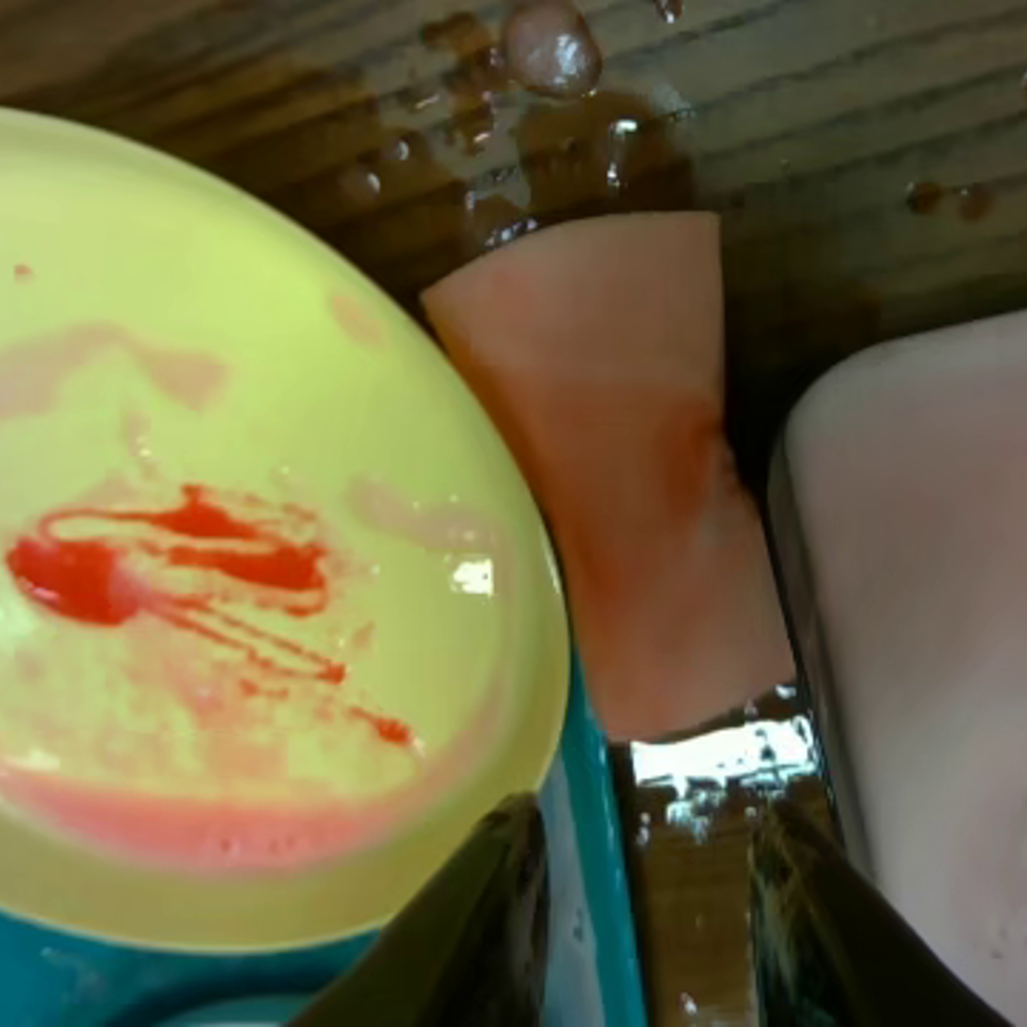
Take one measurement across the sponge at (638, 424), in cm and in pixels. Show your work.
Real size ≈ 9.6 cm
Endpoints: (553, 226), (755, 695)
Size in pixels = √((755 - 553)² + (695 - 226)²) = 511 px
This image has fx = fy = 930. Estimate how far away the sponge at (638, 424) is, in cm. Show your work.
Distance from the camera = focal length × real size / size in pixels = 930 × 9.6 / 511 = 17.5 cm
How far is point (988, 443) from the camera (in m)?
0.19
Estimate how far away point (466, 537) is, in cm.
18.0
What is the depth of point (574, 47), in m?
0.17
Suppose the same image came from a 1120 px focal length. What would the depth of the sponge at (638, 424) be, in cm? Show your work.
Distance from the camera = focal length × real size / size in pixels = 1120 × 9.6 / 511 = 21.0 cm
